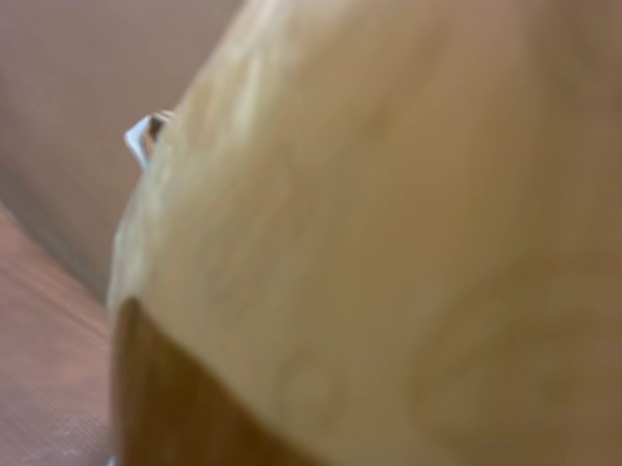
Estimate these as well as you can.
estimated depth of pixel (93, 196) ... 416mm
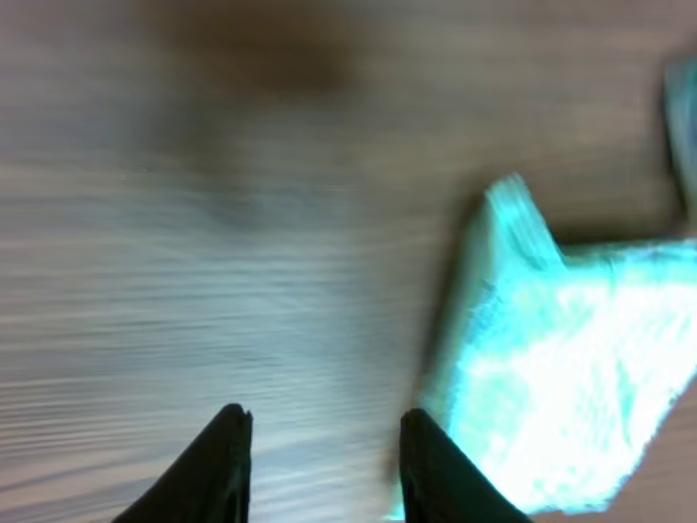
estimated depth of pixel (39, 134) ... 105mm
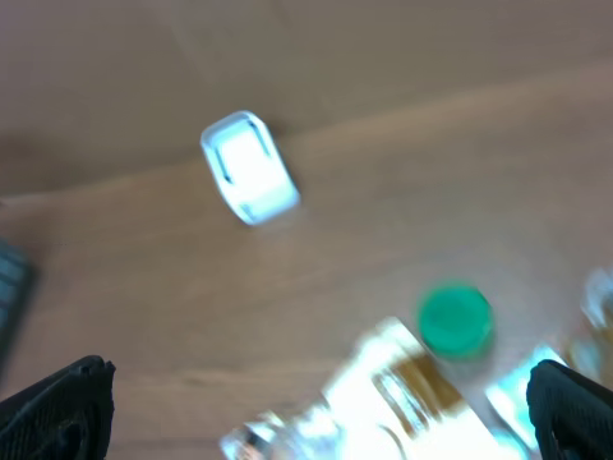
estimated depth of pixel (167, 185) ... 723mm
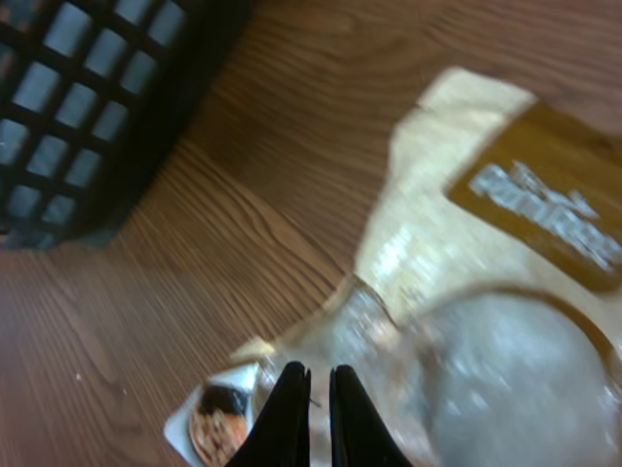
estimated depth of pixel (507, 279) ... 146mm
